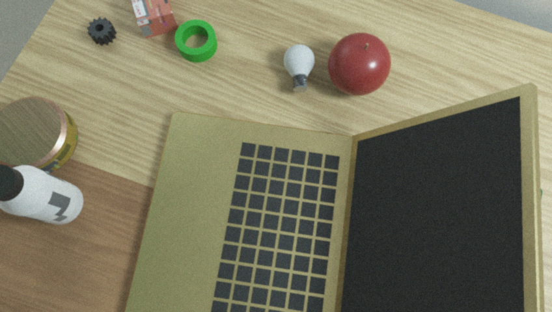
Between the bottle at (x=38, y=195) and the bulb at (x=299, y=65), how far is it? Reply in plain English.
The bottle at (x=38, y=195) lies at a distance from the bulb at (x=299, y=65) of about 29.7 centimeters.
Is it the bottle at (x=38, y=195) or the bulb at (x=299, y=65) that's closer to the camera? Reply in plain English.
For the bottle at (x=38, y=195) versus the bulb at (x=299, y=65), closer to the camera is the bottle.
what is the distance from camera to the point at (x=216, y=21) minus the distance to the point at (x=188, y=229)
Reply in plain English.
Depth-wise, the point at (x=216, y=21) exceeds the point at (x=188, y=229) by 8.7 centimeters.
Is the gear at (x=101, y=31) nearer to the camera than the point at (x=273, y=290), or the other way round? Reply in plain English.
Of the point at (x=273, y=290) and the gear at (x=101, y=31), nearest the camera position is the point at (x=273, y=290).
